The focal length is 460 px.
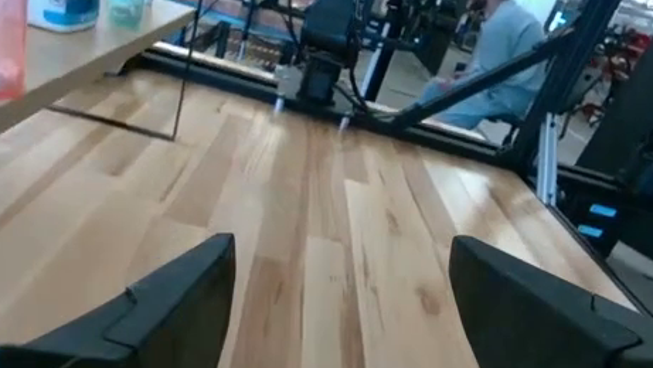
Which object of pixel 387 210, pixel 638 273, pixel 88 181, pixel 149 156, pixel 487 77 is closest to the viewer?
pixel 88 181

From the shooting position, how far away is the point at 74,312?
0.274m

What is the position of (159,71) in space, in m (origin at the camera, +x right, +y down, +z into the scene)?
(-0.263, -0.177, 0.707)

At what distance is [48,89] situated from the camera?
7.72 inches

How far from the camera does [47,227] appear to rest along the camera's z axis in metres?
0.330

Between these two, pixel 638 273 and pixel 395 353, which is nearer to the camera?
pixel 395 353

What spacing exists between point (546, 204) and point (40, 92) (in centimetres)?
67.8

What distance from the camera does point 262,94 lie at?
0.727m

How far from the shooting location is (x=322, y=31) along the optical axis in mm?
687

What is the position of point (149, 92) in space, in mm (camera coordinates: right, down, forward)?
(-243, -125, 617)

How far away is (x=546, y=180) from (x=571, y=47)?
203mm

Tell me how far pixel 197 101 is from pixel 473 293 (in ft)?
1.992

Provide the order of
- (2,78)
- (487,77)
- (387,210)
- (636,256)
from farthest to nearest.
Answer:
(636,256), (487,77), (387,210), (2,78)

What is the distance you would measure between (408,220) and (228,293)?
0.434m

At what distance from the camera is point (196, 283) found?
77 millimetres

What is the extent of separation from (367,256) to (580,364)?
0.361 m

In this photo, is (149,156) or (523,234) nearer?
(149,156)

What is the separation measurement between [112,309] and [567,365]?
0.068m

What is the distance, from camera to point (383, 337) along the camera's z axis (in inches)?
13.33

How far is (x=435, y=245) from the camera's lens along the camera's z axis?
48.2cm

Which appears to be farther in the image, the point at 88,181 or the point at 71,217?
the point at 88,181

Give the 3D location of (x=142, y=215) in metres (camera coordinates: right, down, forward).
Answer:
(-0.153, 0.027, 0.376)

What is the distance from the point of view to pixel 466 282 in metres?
0.099
